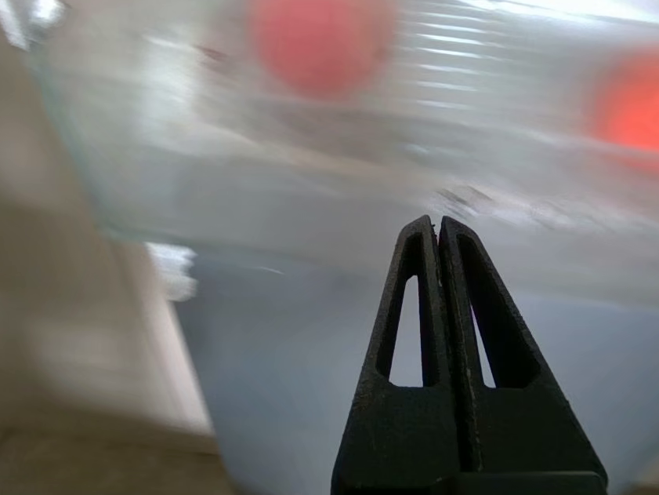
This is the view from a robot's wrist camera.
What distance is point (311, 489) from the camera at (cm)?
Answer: 92.0
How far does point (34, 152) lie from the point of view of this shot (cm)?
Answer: 54.7
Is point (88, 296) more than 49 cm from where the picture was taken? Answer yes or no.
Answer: yes
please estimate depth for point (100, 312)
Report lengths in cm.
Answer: 74.3
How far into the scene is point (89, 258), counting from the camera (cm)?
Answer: 65.9
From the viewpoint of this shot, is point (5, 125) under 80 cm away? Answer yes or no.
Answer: yes
